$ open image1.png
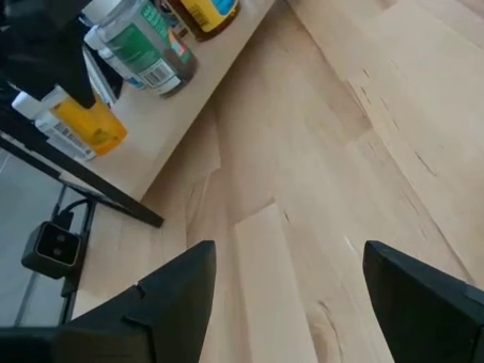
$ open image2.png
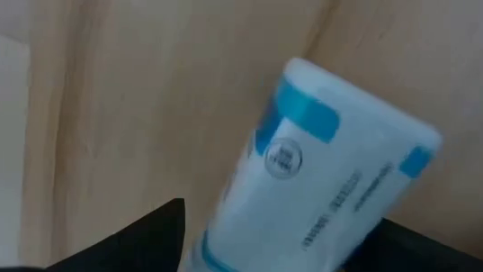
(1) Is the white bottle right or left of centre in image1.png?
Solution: left
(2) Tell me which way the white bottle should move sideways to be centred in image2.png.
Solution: left
